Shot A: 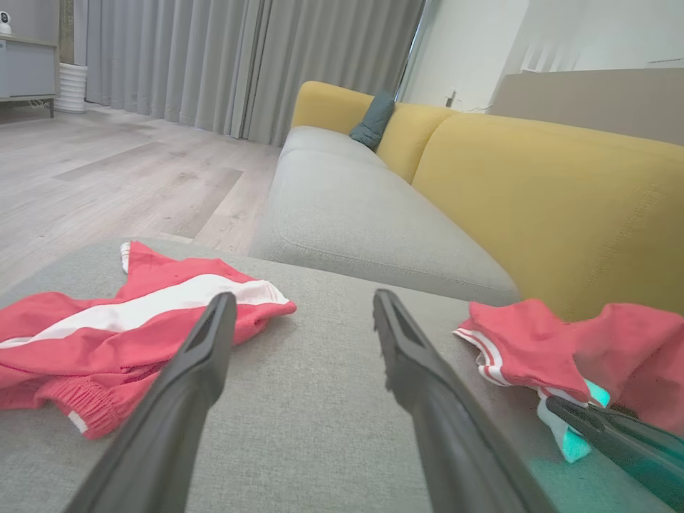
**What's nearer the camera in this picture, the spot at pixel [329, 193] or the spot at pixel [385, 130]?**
spot at pixel [329, 193]

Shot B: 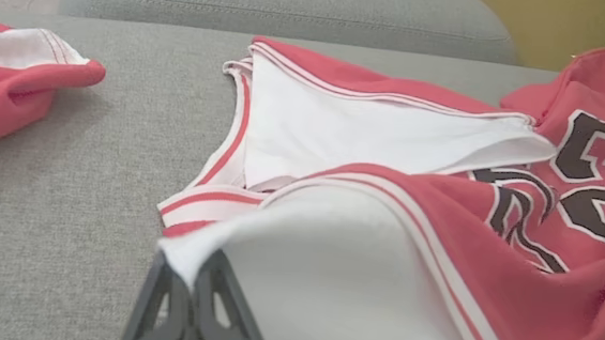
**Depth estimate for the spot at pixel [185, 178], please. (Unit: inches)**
9.1

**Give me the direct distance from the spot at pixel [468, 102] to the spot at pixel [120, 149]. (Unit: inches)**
7.7

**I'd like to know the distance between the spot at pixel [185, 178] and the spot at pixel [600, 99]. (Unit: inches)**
11.0

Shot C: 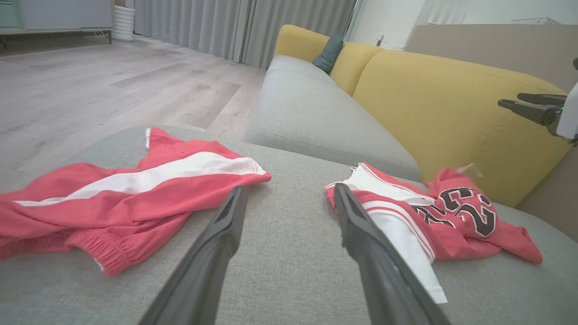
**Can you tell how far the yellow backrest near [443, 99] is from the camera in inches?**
28.9

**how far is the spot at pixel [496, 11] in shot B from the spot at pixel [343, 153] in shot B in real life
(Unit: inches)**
25.4

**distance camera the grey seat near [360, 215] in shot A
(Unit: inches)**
31.5

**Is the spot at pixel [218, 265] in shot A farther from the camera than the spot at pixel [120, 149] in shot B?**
yes

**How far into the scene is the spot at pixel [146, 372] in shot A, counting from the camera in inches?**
8.8

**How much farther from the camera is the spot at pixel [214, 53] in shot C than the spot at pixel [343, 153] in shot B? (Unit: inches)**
119.8

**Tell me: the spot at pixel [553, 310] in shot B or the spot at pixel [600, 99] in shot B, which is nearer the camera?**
spot at pixel [553, 310] in shot B

